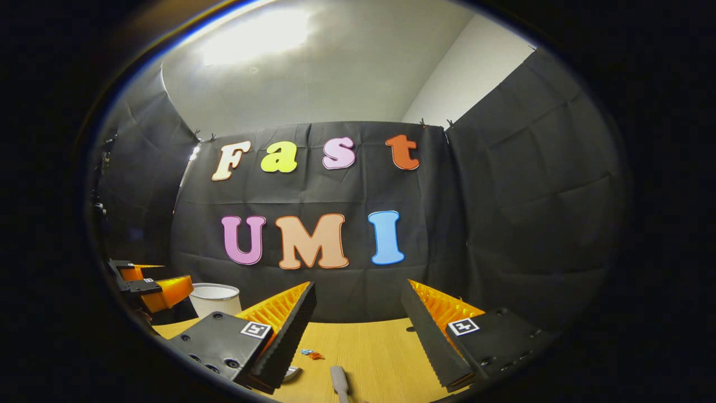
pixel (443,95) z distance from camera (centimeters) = 101.2
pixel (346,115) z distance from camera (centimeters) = 184.1
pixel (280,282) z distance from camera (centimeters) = 78.3
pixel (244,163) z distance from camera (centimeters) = 91.1
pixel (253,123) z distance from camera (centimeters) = 174.2
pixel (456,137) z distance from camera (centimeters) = 85.2
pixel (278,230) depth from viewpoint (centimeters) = 84.0
